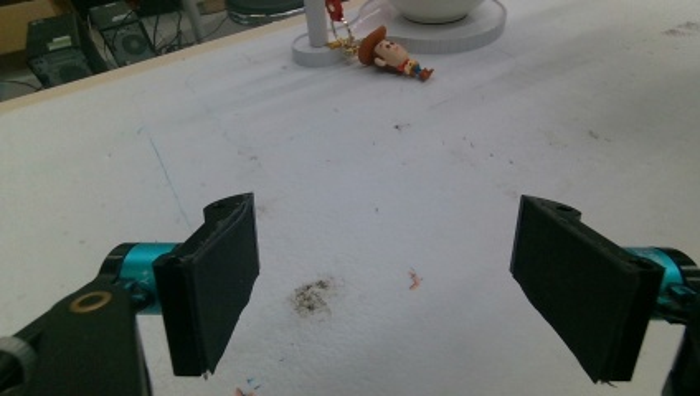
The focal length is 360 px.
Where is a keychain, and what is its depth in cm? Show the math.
Pixel: (377, 51)
Edge pixels: (364, 63), (384, 27)
Size in pixels = sqrt((384 - 364)^2 + (63 - 27)^2) = 41 px
Physical size ≈ 3.8 cm
Depth = focal length * physical size / size in pixels = 360 * 3.8 / 41 = 33.4 cm
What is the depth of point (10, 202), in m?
0.255
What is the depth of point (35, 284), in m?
0.204
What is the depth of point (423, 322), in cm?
17.6
